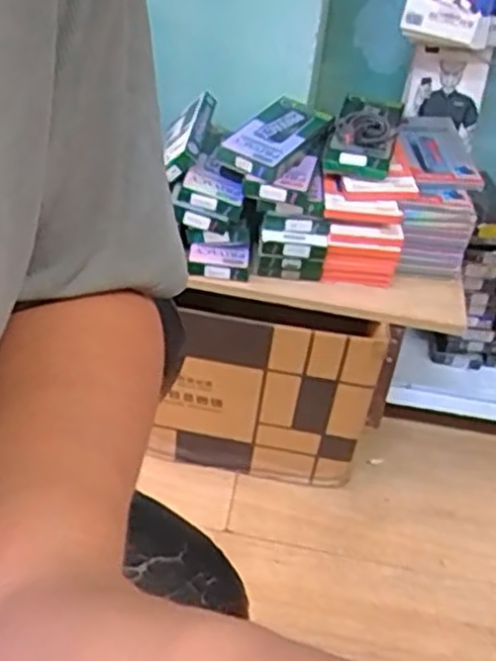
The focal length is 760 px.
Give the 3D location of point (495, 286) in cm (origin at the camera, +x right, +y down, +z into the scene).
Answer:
(40.5, -7.2, 126.8)

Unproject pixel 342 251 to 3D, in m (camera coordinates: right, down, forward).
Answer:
(0.128, -0.108, 1.046)

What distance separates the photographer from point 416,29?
1.177 metres

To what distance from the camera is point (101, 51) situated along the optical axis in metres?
0.268

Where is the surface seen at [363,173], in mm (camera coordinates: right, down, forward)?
(156, -212, 1035)

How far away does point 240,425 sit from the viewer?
116.8 centimetres

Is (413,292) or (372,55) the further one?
(372,55)

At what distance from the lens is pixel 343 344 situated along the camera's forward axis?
1.050 meters

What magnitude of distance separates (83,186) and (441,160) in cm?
92.2

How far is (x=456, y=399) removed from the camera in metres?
1.285

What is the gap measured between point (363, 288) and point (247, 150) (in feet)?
0.822

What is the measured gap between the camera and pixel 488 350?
1.332m

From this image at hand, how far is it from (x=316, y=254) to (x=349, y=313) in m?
0.098

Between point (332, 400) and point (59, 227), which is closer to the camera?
point (59, 227)

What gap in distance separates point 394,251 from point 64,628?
963mm

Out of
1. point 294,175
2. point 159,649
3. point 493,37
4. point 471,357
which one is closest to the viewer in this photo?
point 159,649

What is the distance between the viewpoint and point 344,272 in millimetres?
1070

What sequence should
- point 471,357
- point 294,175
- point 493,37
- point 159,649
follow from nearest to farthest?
1. point 159,649
2. point 294,175
3. point 493,37
4. point 471,357

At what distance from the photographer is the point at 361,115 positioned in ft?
3.775

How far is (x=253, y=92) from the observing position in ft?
3.703

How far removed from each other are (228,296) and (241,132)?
225 millimetres

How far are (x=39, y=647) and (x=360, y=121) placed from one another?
106.5cm

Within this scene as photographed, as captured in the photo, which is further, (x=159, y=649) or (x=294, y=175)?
(x=294, y=175)
